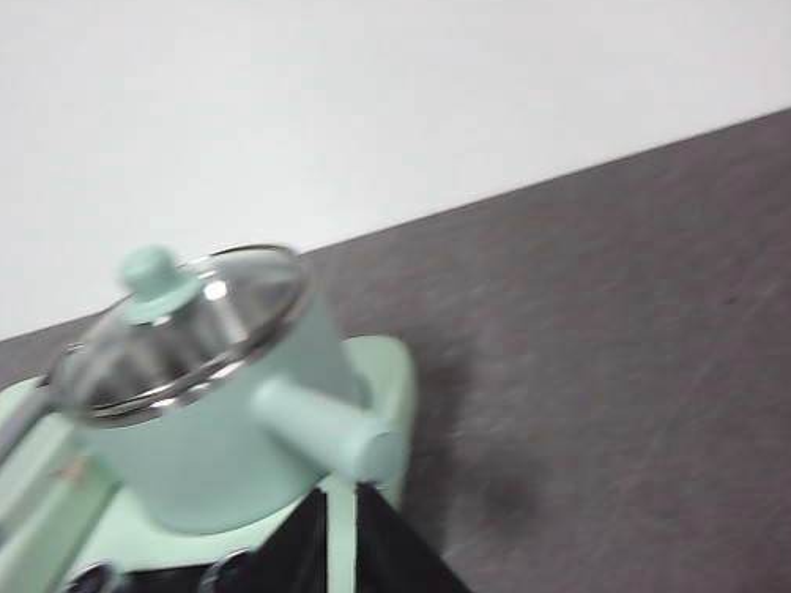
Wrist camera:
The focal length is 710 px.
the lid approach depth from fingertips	26cm
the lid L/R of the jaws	left
